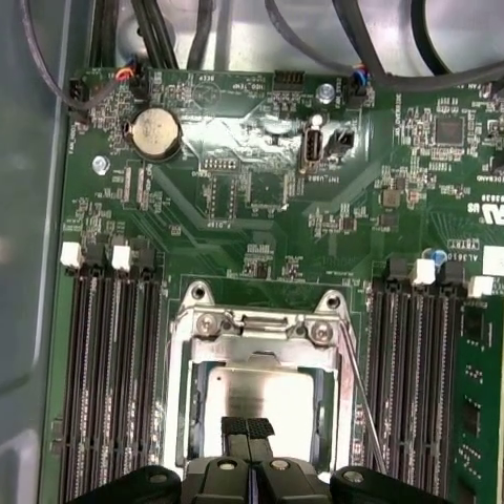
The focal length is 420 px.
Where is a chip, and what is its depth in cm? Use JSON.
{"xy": [448, 126], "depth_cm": 17.1}
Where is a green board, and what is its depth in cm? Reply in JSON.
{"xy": [229, 212], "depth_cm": 17.6}
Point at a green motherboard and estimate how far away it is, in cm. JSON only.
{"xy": [418, 175], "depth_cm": 17.2}
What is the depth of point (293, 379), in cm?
16.3
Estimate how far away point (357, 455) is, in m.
0.17
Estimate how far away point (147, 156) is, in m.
0.18
